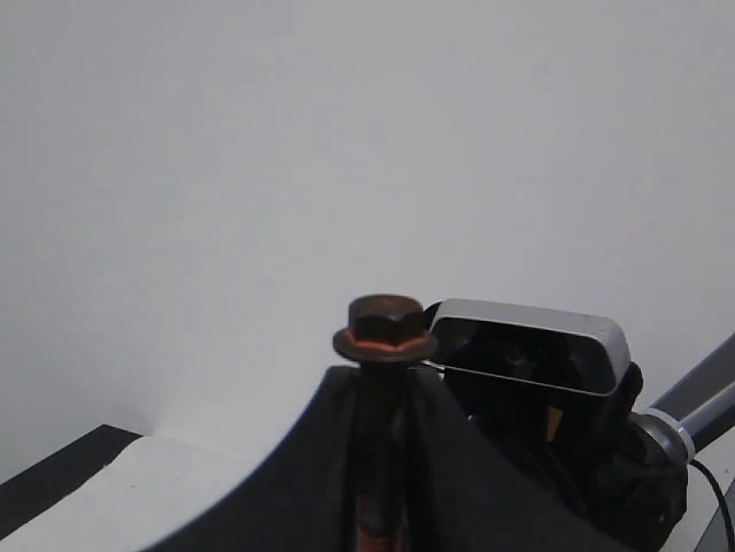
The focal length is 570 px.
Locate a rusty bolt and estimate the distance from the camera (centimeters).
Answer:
(385,336), 10.8 centimeters

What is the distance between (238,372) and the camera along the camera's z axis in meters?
0.756

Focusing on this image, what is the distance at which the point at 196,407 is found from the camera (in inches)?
31.01

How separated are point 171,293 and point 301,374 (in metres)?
0.203

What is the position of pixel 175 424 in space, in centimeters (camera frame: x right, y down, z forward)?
(-27.2, 24.5, 80.4)

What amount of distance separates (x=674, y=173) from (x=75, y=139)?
0.699 m

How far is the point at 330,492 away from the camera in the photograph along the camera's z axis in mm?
73

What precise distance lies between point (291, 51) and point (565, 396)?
51.1 centimetres

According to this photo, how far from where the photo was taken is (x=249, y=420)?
2.522ft

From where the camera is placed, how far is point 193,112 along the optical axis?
26.68 inches

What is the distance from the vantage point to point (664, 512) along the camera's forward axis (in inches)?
10.50

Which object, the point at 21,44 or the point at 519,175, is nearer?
the point at 519,175

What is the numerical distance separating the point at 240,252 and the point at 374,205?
0.188m

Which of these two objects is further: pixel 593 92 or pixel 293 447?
pixel 593 92

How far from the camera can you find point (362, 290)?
677 millimetres

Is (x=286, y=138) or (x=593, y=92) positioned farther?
(x=286, y=138)

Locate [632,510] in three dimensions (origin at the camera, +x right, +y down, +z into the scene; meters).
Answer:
(0.120, 0.118, 0.262)

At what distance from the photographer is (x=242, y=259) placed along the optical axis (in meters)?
0.712
